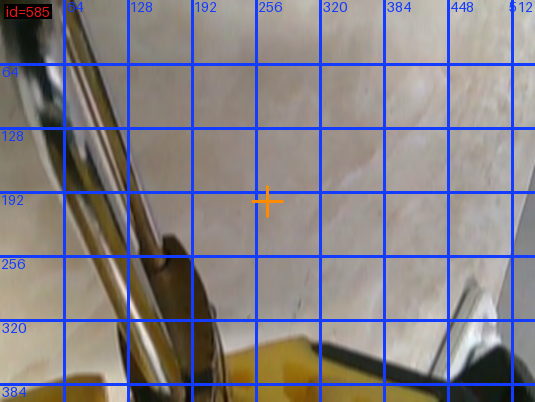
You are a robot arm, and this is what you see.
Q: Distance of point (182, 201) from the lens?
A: 16.3 cm
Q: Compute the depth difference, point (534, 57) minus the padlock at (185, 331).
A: 32.0 cm
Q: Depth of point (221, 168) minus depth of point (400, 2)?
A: -6.1 cm
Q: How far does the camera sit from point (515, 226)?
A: 48.9 cm
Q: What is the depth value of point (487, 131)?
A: 36.8 cm
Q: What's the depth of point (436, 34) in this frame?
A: 27.0 cm
